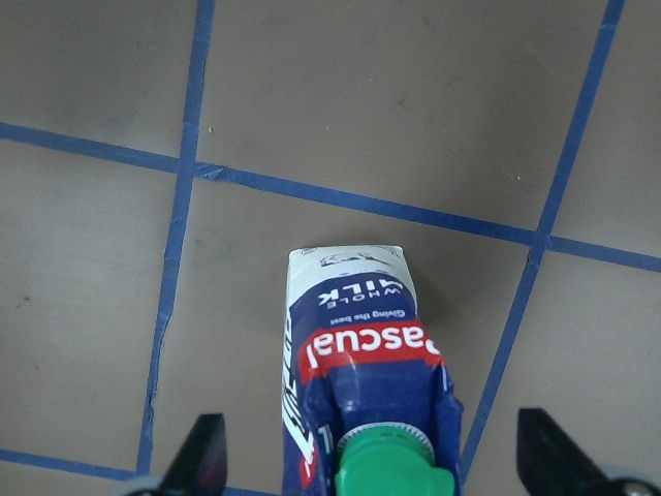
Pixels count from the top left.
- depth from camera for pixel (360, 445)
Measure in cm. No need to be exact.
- I'd say 14 cm.
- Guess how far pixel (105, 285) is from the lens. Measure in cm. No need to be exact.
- Somewhere near 32 cm.
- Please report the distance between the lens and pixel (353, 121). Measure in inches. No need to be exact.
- It's 12 in away.
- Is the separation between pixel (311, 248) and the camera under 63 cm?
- yes
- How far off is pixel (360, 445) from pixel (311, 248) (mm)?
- I get 178 mm.
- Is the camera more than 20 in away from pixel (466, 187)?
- no
